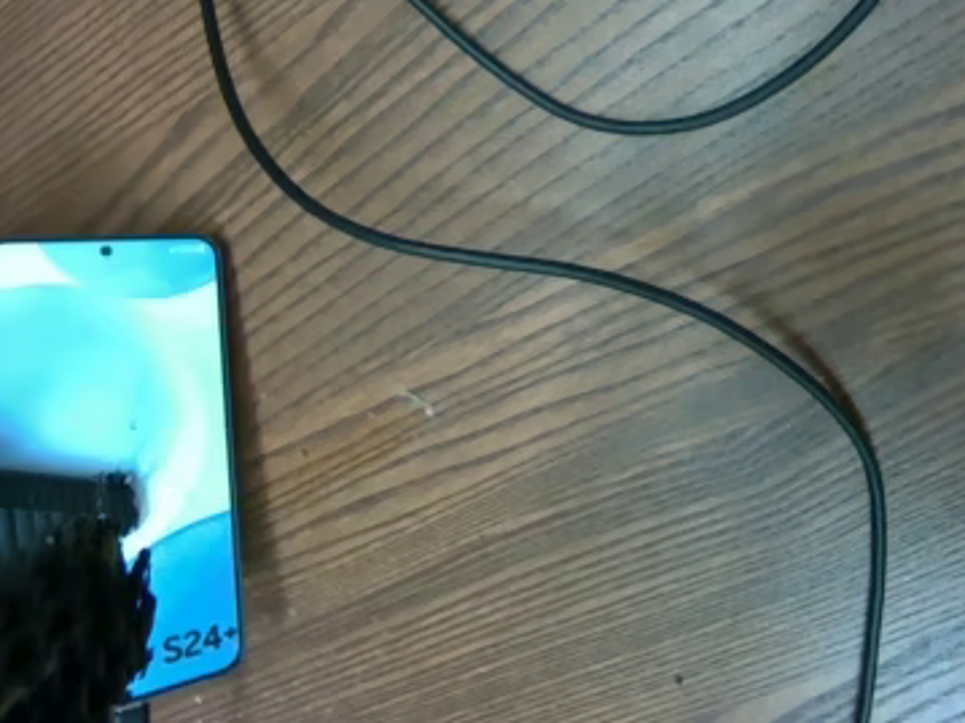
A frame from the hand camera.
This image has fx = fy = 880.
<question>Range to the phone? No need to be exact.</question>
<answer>0.31 m.</answer>
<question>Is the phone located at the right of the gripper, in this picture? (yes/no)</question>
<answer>No.</answer>
